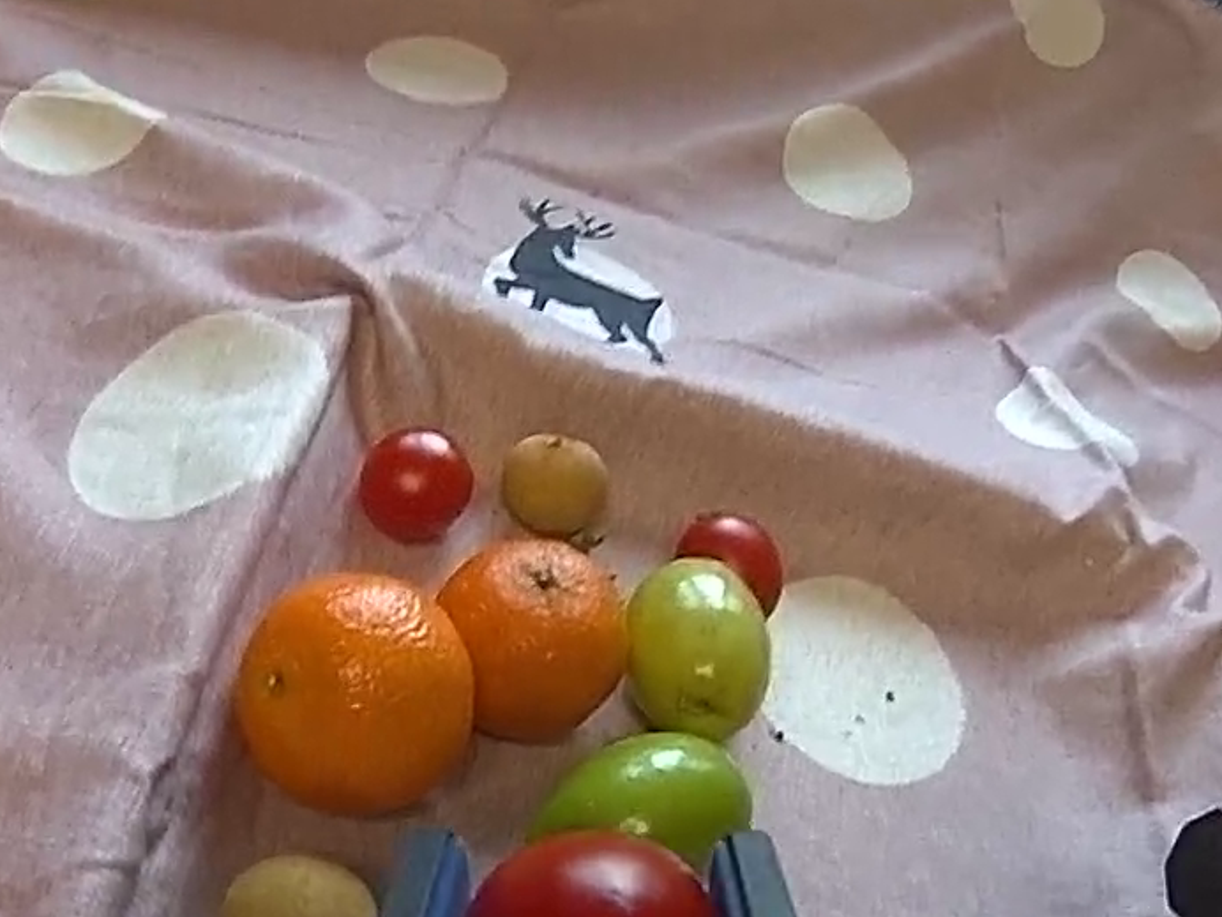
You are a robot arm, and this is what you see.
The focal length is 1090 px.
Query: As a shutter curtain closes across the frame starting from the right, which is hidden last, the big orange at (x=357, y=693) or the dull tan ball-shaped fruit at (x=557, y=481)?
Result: The big orange
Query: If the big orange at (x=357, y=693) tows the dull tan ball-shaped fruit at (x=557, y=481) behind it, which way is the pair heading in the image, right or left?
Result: Left
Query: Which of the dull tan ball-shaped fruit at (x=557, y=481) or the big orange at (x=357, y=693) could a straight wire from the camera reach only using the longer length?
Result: The dull tan ball-shaped fruit
